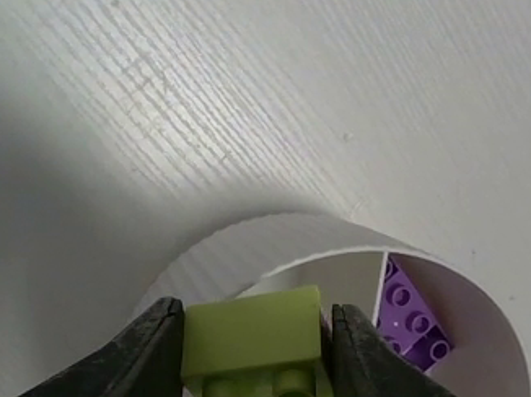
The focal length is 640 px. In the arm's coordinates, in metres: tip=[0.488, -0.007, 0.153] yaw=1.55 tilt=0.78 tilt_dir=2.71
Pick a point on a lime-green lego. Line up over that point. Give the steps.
Lime-green lego: at (253, 368)
Spot straight below the gripper: (259, 317)
Offset right in the image ≈ -0.007 m
Offset up in the image ≈ -0.006 m
Image right, in the arm's axes = (cos(yaw), sin(yaw)) = (cos(1.55), sin(1.55)) = (0.021, 1.000)
Image up, in the arm's axes = (-sin(yaw), cos(yaw)) = (-1.000, 0.021)
Move = offset right · image right + offset up · image up = -0.007 · (0.021, 1.000) + (-0.006) · (-1.000, 0.021) = (0.006, -0.007) m
New position = tip + move = (0.488, -0.007) + (0.006, -0.007) = (0.494, -0.014) m
Length of the move = √(0.006² + (-0.007)²) = 0.009 m
Already lined up (within 0.02 m)? 0.009 < 0.02, so yes
